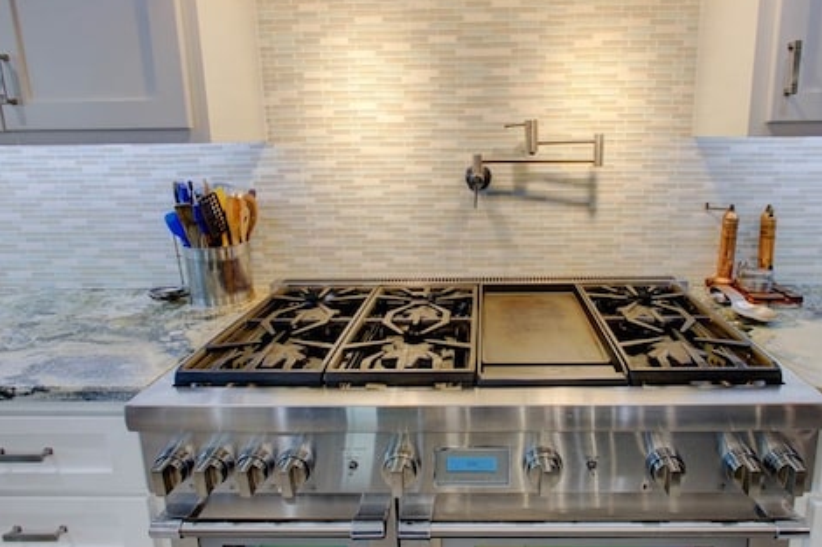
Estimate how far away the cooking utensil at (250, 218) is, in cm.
139.6
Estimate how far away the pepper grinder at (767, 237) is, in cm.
145.1
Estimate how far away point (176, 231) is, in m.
1.312
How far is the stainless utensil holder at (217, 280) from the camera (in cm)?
135.1
